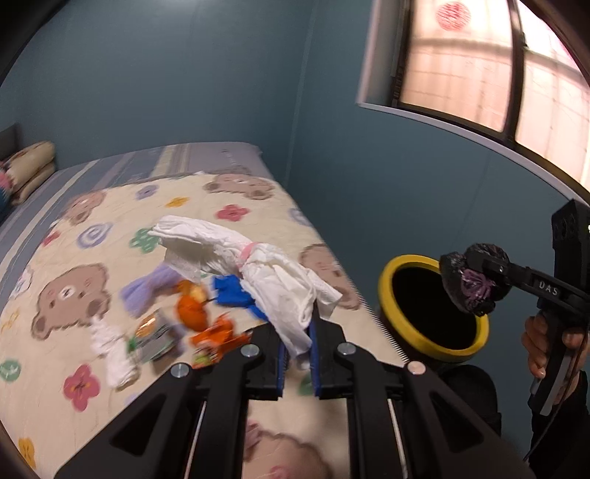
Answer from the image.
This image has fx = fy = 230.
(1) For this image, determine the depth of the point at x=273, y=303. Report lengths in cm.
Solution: about 9.5 centimeters
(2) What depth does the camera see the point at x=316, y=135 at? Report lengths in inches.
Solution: about 50.7 inches
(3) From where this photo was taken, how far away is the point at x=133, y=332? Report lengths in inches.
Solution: about 10.9 inches
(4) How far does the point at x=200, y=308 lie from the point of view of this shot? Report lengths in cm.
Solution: about 31.7 centimeters
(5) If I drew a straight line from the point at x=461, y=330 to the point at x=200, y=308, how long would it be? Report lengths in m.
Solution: about 0.540 meters
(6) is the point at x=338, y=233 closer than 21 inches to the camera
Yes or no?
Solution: no
